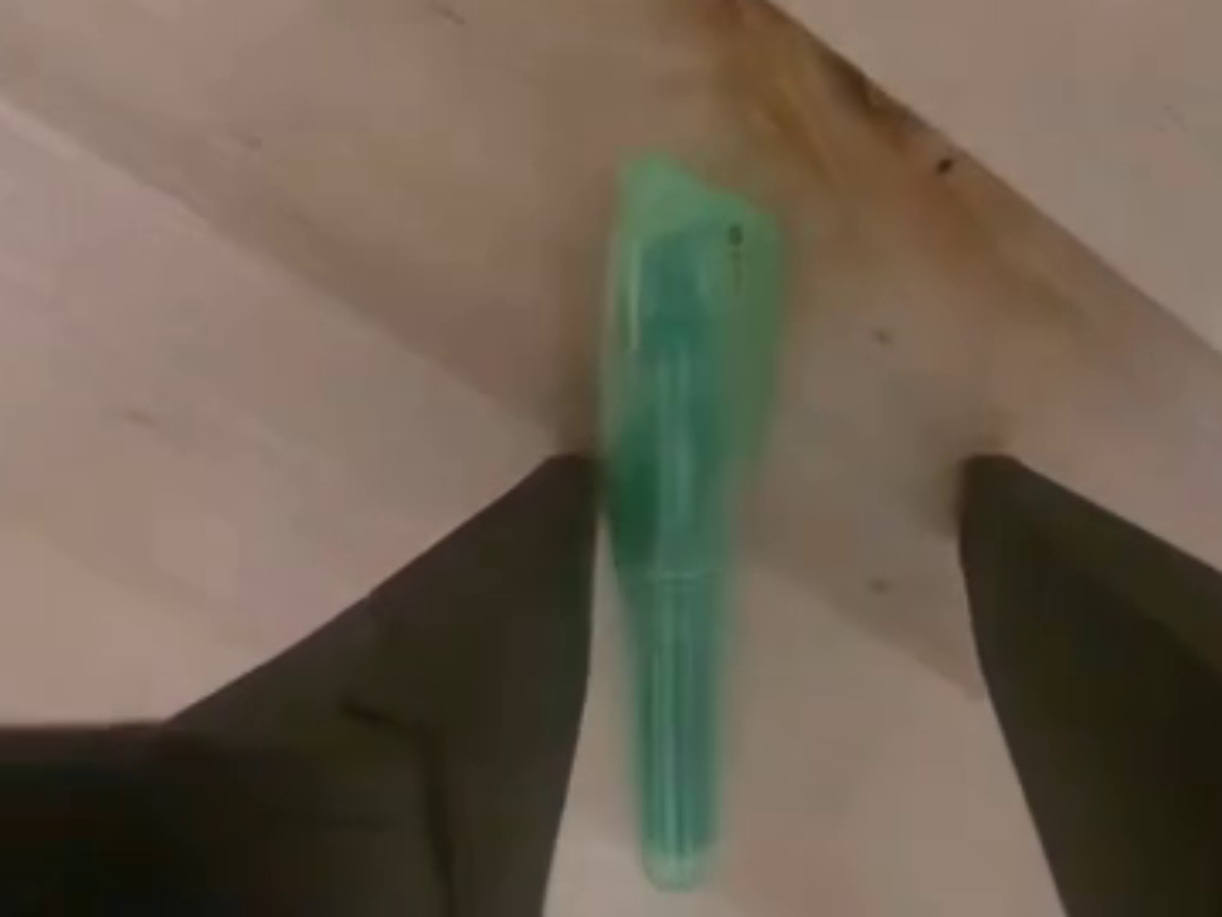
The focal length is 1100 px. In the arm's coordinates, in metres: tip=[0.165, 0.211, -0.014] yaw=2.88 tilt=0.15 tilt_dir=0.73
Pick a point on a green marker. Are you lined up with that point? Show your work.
Green marker: at (680, 514)
Spot straight below the gripper: (790, 501)
Error right in the image ~ -0.010 m
Error up in the image ~ 0.000 m
Image right, in the arm's axes = (cos(yaw), sin(yaw)) = (cos(2.88), sin(2.88)) = (-0.966, 0.259)
Image up, in the arm's axes = (-sin(yaw), cos(yaw)) = (-0.259, -0.966)
Move = error right * image right + error up * image up = -0.010 * (-0.966, 0.259) + 0.000 * (-0.259, -0.966) = (0.010, -0.003) m
New position = tip + move = (0.165, 0.211) + (0.010, -0.003) = (0.175, 0.208) m
Distance to move = sqrt(0.010**2 + (-0.003)**2) = 0.010 m
Lined up (within 0.02 m)? 0.010 < 0.02, so yes
